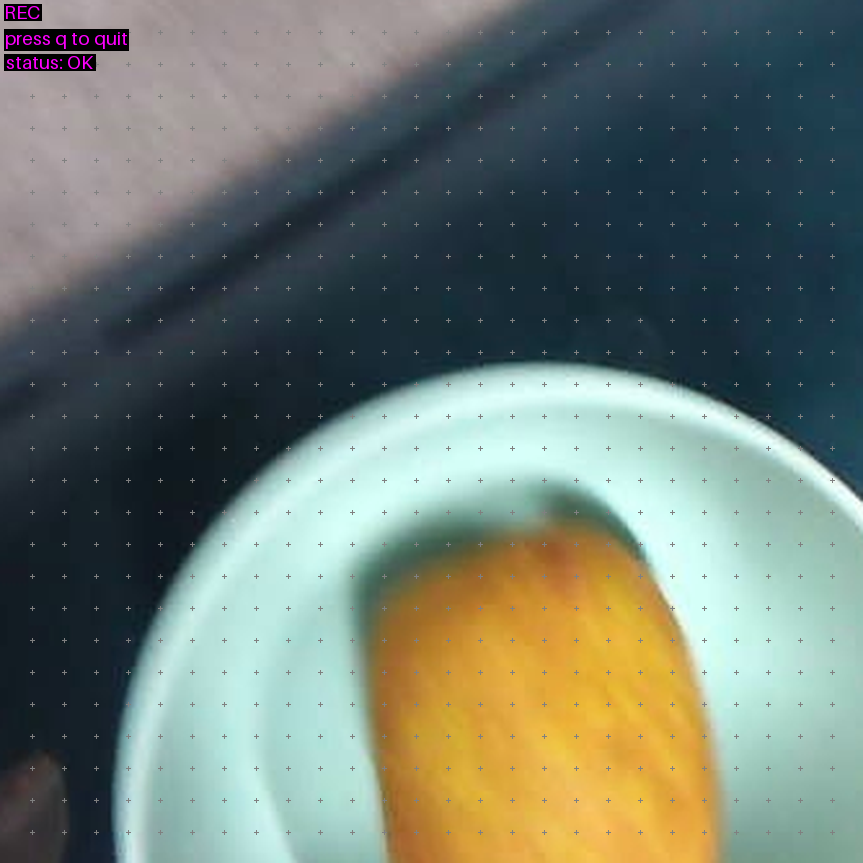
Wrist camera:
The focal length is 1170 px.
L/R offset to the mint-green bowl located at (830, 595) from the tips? right: 0.050 m
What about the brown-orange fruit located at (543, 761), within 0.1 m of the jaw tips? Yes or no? yes
